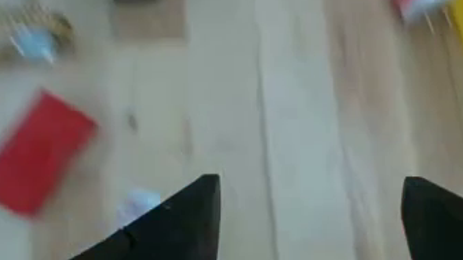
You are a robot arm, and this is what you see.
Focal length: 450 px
Hey, how wide's the red block located at (18, 178), in m?
0.034

How long is the red block located at (18, 178) in reality, in m?
0.061

Checking: how far is the red block located at (18, 178) from my camera right now, in m?
0.231

